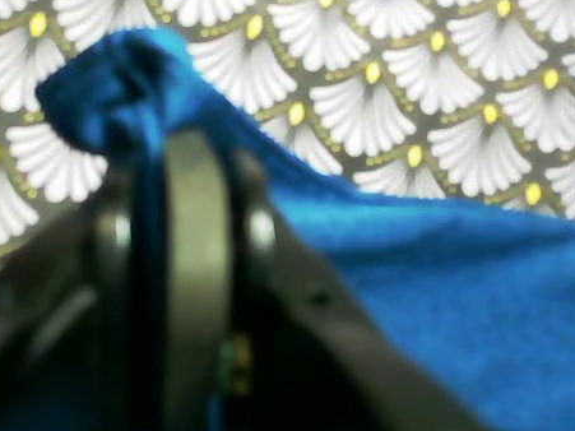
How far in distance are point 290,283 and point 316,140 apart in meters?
0.118

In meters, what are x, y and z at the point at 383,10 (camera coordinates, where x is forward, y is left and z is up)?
(0.222, -0.028, 0.062)

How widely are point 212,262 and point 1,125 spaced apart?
0.350ft

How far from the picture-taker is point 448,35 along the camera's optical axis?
229 millimetres

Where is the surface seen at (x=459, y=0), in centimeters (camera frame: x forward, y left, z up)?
(23.3, -5.2, 6.8)

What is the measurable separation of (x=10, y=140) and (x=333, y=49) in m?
0.099

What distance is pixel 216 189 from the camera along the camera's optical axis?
10.1cm

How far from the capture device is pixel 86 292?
0.291ft

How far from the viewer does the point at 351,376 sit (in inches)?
2.96

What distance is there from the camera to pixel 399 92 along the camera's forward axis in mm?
218

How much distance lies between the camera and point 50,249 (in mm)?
91

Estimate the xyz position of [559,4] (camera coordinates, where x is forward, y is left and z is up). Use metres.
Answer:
(0.248, -0.087, 0.069)

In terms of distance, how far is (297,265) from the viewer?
0.096 metres

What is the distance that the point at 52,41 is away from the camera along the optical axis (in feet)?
0.601

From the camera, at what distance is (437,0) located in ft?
0.755
